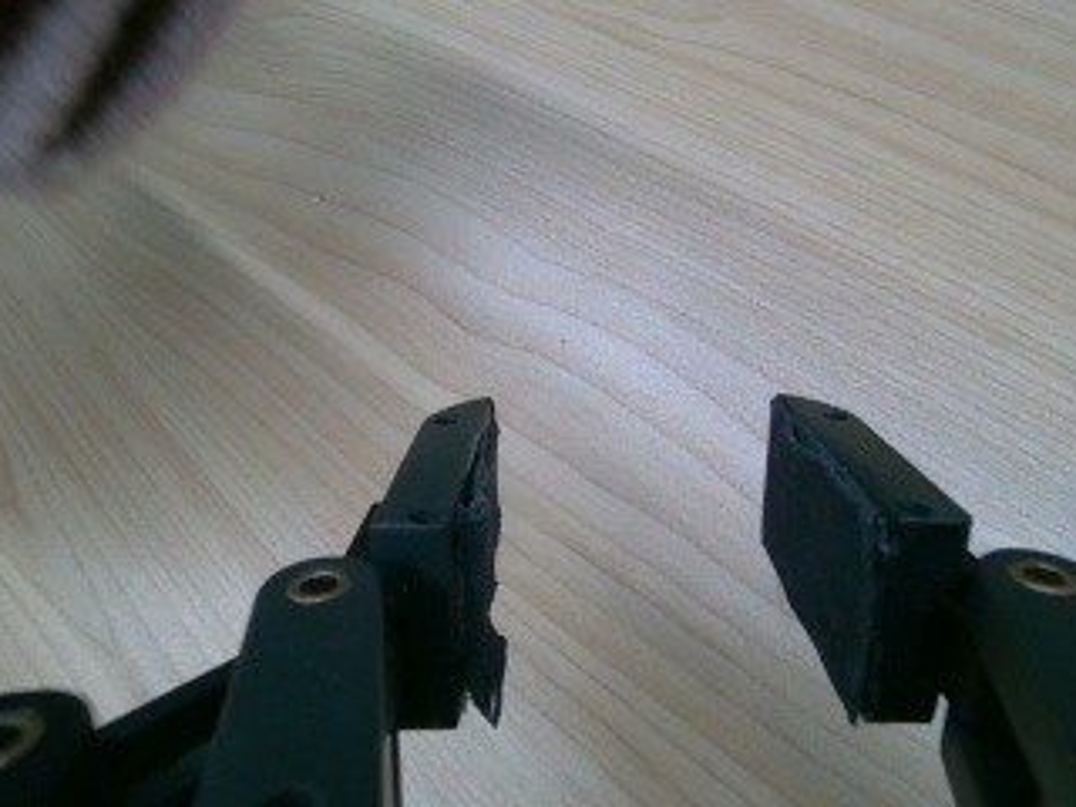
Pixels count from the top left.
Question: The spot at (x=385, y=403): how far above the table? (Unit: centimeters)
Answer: 0.0 centimeters

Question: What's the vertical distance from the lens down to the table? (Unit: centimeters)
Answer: 15.1 centimeters

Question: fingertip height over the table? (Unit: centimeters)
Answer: 4.7 centimeters

